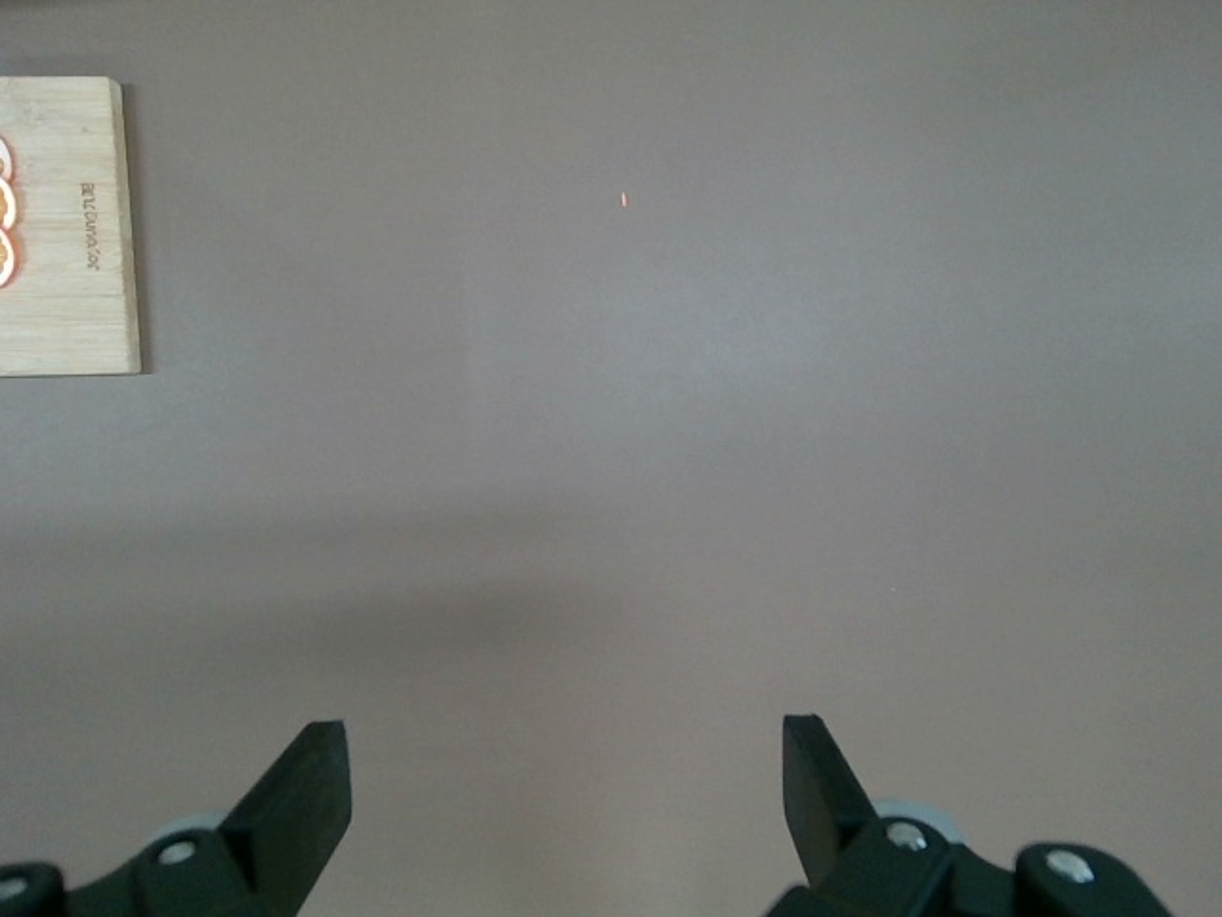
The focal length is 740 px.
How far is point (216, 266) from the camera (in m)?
0.63
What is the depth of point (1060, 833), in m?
0.68
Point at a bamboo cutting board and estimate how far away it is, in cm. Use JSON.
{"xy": [69, 323], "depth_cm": 61.7}
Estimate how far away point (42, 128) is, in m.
0.60
